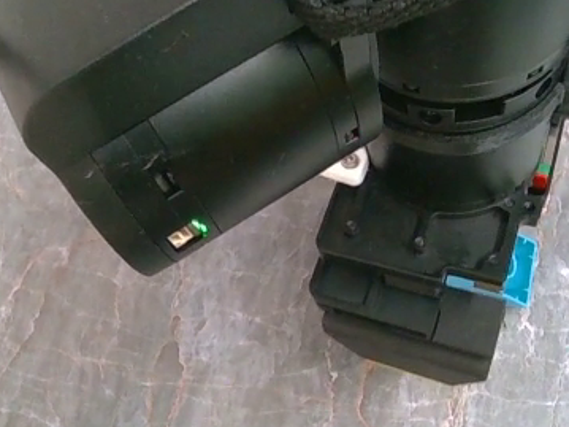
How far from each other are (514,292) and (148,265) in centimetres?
20.6

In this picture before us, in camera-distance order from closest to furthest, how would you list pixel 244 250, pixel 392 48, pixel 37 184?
pixel 392 48 < pixel 244 250 < pixel 37 184

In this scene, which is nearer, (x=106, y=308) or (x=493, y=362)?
(x=493, y=362)

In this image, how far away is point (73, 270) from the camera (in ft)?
1.14

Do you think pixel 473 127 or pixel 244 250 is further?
pixel 244 250

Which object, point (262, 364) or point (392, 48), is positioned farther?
point (262, 364)

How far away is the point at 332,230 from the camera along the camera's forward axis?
206 mm

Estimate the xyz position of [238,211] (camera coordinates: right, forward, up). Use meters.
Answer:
(-0.009, 0.128, 0.000)

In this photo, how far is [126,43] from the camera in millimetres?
92

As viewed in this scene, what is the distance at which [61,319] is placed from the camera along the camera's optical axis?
0.34m

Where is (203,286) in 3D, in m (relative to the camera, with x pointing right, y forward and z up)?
(-0.043, 0.328, -0.038)

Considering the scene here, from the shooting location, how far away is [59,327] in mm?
336

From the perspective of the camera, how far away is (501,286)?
192mm

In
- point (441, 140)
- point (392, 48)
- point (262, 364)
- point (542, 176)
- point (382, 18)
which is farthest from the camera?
point (262, 364)

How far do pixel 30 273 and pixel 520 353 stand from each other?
0.26 metres

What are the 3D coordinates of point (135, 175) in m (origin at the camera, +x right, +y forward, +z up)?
(-0.027, 0.112, 0.007)

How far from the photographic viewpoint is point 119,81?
0.10 meters

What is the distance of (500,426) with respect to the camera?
0.28m

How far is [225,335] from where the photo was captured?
1.038ft

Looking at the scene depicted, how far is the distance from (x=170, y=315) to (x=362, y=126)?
224 mm

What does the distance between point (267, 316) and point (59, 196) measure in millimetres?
147

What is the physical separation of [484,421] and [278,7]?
237mm
